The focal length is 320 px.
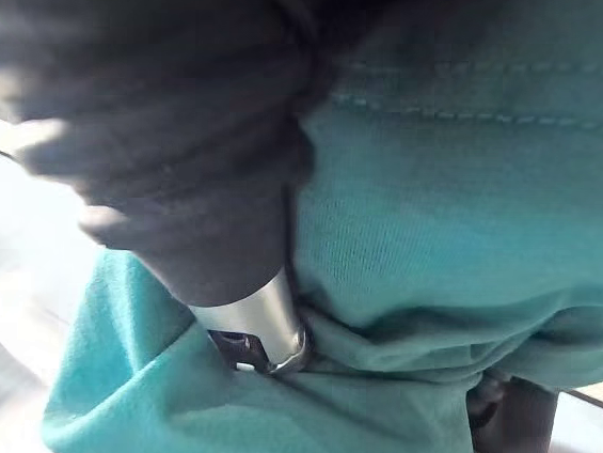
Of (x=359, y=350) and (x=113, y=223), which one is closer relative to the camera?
(x=113, y=223)

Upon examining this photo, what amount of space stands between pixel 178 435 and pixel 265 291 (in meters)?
0.042

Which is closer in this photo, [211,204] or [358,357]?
[211,204]

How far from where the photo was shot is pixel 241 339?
0.076m

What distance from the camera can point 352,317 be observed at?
0.079 meters

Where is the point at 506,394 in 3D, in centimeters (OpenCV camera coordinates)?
(9.9, 8.1, 15.5)

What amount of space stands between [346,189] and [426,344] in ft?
0.151

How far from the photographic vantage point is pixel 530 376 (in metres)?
0.119

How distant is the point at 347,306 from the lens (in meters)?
0.076

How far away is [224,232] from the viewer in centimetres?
6.2

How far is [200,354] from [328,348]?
0.034 meters

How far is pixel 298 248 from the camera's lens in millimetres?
69

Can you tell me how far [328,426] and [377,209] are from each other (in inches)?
2.28

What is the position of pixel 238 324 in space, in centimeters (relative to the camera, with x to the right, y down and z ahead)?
(-1.4, 2.2, 7.3)

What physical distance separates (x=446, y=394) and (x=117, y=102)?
11.4 cm

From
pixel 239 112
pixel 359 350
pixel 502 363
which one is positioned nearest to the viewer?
pixel 239 112

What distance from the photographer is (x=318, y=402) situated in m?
0.083

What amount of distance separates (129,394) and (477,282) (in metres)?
0.081

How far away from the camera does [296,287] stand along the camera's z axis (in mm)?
76

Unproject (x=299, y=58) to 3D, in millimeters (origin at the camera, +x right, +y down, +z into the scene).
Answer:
(0, -32, 64)

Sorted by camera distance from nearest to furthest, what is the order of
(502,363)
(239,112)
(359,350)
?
(239,112) < (359,350) < (502,363)

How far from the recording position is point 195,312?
0.230 ft

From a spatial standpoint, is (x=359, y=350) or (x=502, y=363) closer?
(x=359, y=350)
